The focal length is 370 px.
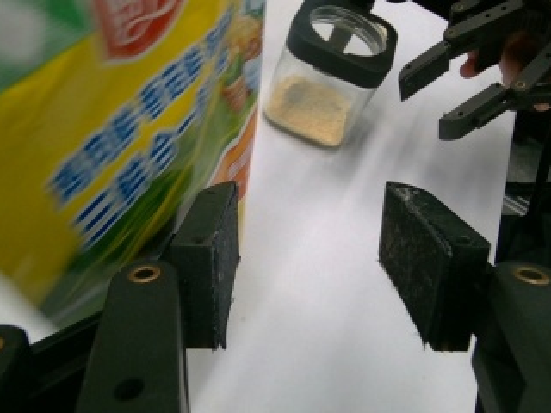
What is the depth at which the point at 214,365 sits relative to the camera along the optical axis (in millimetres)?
197

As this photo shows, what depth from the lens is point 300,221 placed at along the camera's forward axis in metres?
0.263

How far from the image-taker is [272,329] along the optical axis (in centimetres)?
21.6

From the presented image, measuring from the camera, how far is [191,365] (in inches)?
7.63

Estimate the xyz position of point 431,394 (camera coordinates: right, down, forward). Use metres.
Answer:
(0.093, 0.113, 0.223)

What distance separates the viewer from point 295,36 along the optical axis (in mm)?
246

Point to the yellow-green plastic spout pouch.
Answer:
(71, 121)

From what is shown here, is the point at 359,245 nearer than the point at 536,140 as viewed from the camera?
Yes

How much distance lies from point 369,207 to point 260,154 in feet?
0.305

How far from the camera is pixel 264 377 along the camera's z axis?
201mm

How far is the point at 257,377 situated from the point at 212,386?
0.024m

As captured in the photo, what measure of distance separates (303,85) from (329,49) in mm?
33

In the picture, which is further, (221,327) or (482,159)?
(482,159)

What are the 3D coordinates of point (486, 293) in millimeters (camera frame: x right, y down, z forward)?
(40, 17, 71)

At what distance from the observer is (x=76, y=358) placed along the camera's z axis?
0.067 metres

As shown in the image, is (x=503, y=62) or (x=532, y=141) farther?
(x=532, y=141)

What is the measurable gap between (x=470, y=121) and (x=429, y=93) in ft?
0.616

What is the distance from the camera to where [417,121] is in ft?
1.191
